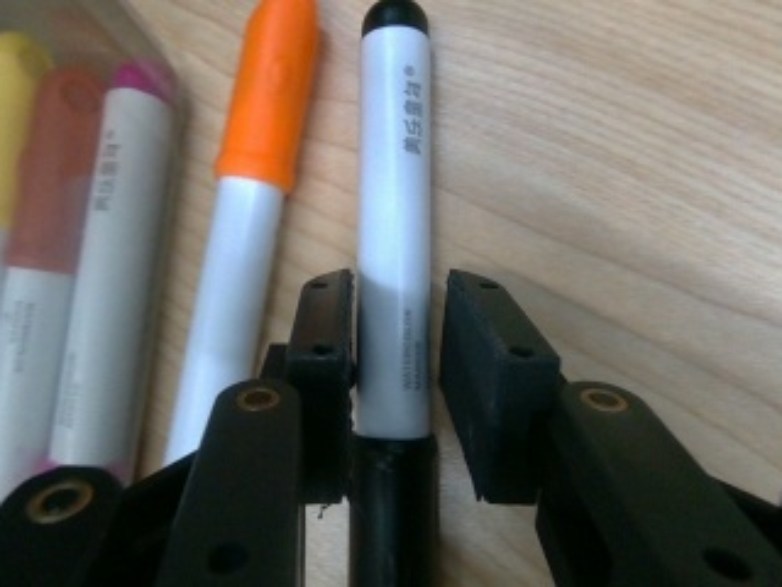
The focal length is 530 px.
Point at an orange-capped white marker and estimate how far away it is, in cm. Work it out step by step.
Position in the image: (255, 165)
Endpoints: (210, 225), (275, 237)
Span in the image = sqrt((275 - 210)**2 + (237 - 225)**2) = 66 px
Physical span ~ 1.4 cm
Depth = focal length * physical span / span in the image = 530 * 1.4 / 66 = 11.2 cm
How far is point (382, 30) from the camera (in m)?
0.110
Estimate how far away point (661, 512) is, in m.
0.051
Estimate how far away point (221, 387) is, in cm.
11.0
